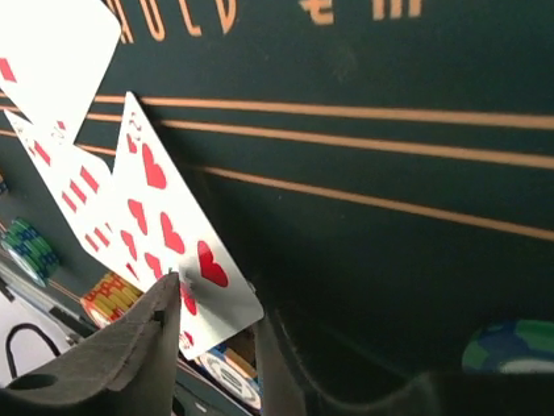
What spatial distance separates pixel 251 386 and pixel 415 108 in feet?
0.380

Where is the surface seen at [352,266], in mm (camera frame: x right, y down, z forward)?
(16, 13, 115)

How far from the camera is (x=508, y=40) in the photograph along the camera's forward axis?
0.063 m

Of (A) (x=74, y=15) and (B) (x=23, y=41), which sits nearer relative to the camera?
(A) (x=74, y=15)

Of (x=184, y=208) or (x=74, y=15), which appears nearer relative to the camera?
(x=74, y=15)

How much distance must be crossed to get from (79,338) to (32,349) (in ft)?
1.064

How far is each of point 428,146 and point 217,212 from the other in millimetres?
69

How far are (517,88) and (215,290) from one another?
102 mm

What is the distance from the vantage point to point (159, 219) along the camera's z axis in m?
0.153

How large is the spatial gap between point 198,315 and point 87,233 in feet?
0.306

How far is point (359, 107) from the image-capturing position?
0.084 m

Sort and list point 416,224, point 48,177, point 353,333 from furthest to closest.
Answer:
point 48,177
point 353,333
point 416,224

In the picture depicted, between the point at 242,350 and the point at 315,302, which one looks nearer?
the point at 315,302

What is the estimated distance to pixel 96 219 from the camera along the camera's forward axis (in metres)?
0.204

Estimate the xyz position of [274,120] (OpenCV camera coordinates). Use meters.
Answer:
(-0.001, -0.016, 0.098)

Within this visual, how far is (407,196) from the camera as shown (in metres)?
0.090

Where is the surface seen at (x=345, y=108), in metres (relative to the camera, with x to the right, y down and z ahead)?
(0.011, -0.016, 0.085)

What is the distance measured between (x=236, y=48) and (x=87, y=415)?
6.6 cm

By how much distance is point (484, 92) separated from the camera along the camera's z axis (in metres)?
0.069

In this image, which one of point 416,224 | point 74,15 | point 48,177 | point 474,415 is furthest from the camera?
point 48,177

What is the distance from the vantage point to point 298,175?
105mm

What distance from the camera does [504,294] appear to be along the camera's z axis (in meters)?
0.092

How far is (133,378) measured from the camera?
75 millimetres
